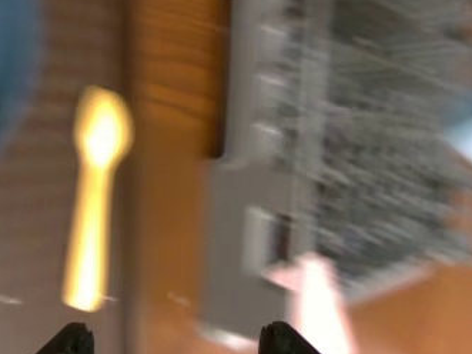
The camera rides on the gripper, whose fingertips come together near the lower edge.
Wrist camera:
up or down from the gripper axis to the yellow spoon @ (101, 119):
Down.
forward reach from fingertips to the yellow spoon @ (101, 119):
246 mm.
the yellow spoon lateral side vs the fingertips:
Left.
